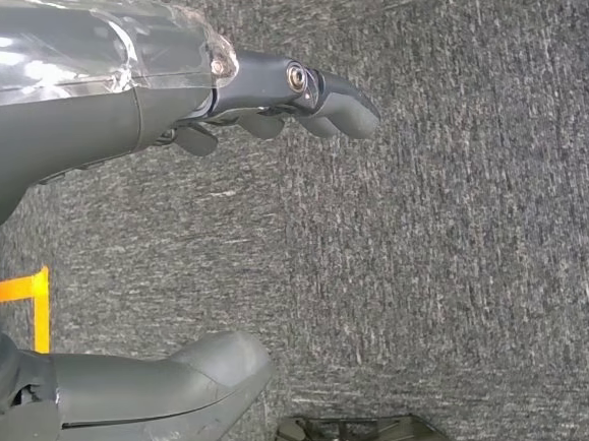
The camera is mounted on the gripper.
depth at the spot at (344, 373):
0.442 meters.
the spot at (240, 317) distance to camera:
0.502 meters.
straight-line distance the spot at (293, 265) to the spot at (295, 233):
0.037 meters.
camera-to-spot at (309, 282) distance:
0.476 meters.
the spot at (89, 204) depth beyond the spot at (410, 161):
0.180 meters.
